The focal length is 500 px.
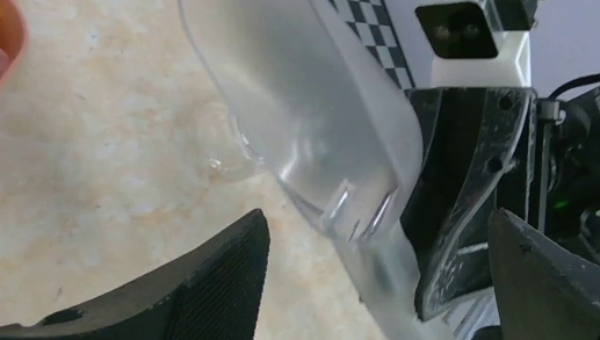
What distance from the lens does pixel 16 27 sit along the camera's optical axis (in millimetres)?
343

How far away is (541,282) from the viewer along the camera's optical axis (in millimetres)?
95

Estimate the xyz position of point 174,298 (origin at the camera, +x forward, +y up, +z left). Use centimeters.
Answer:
(8.7, -2.1, 2.0)

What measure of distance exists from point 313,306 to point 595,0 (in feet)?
1.857

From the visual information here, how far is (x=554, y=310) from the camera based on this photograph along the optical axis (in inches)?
3.49

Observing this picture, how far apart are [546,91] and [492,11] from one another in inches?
21.28

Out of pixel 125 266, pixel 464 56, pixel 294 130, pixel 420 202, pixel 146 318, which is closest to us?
pixel 146 318

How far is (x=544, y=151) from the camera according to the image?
250mm

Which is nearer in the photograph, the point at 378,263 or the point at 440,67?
the point at 378,263

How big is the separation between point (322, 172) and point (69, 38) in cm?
32.5

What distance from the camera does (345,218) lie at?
0.172 meters

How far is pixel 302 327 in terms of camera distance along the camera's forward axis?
50.2 centimetres

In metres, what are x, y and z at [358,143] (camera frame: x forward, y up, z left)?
(0.155, 0.008, -0.018)

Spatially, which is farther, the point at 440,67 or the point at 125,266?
the point at 125,266

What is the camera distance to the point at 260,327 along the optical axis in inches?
18.32

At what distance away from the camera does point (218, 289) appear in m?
0.108

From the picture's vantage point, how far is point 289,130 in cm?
15.8

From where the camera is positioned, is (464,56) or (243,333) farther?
(464,56)

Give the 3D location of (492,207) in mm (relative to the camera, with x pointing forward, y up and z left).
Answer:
(235, -18, -94)

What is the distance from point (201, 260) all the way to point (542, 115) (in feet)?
0.676

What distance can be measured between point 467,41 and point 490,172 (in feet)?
0.257

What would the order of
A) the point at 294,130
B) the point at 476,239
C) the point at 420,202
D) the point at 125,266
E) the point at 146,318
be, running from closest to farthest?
the point at 146,318, the point at 294,130, the point at 476,239, the point at 420,202, the point at 125,266

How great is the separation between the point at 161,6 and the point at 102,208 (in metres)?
0.206
